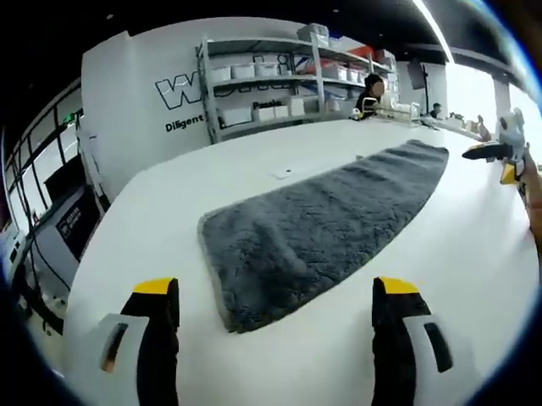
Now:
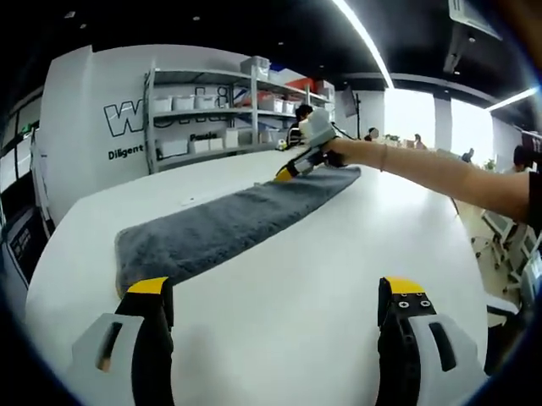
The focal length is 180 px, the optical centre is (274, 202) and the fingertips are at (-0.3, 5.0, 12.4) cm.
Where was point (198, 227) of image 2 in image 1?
[320, 212]
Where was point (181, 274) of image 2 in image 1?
[323, 285]
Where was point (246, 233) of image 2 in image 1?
[385, 222]
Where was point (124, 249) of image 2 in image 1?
[216, 242]
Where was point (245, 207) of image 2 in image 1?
[364, 186]
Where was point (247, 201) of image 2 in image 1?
[361, 179]
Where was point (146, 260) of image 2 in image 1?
[263, 264]
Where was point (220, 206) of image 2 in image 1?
[334, 184]
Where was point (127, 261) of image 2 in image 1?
[228, 263]
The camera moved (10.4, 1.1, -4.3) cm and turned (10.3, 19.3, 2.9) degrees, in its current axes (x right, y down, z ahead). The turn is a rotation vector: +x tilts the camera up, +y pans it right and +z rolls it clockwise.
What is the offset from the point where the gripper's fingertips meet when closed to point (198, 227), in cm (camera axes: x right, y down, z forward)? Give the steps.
Same point in image 1: (320, 212)
Lens distortion: too large to triangulate
Depth by eye ≈ 26.6 cm
Right of the camera ≈ -12.0 cm
Down from the camera ≈ 3.8 cm
Offset = (right, down, depth) − fingertips = (-12.0, 3.8, 26.6) − (-0.3, 5.0, 12.4) = (-11.7, -1.2, 14.2) cm
Between the fingers? no
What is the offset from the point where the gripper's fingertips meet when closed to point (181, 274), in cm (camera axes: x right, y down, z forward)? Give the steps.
Same point in image 1: (323, 285)
Lens distortion: too large to triangulate
Depth by eye ≈ 16.9 cm
Right of the camera ≈ -10.3 cm
Down from the camera ≈ 7.9 cm
Offset = (right, down, depth) − fingertips = (-10.3, 7.9, 16.9) − (-0.3, 5.0, 12.4) = (-10.0, 2.9, 4.5) cm
Between the fingers? no
